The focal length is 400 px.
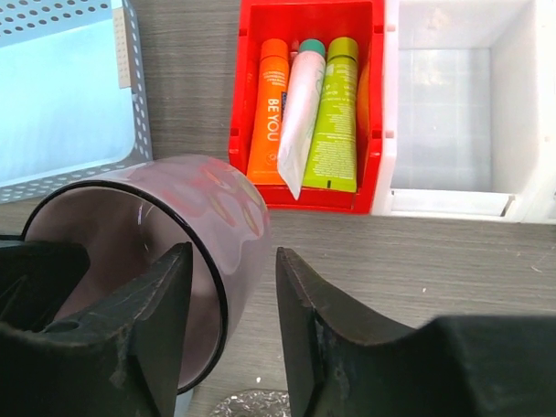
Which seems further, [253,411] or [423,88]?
[423,88]

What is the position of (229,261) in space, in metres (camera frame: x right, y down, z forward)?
(-0.017, 0.019, 0.140)

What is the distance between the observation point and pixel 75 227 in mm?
160

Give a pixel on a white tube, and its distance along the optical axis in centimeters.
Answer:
(299, 119), 33.6 centimeters

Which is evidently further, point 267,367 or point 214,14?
point 214,14

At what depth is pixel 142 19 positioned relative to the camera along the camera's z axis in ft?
1.428

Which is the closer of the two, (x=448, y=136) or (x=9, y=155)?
(x=448, y=136)

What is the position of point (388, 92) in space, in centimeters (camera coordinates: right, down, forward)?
(8.6, -9.1, 32.1)

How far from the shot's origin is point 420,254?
0.376m

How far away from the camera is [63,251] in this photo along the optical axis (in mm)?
149

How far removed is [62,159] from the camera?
41.4 cm

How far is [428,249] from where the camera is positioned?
0.376 meters

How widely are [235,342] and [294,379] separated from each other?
0.290m

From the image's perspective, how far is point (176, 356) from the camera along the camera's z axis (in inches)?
4.36

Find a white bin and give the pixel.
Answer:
(398,101)

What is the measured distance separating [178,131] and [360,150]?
18.9cm

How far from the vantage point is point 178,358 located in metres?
0.116

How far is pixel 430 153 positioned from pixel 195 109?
0.238 m

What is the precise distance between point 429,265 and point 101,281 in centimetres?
29.3
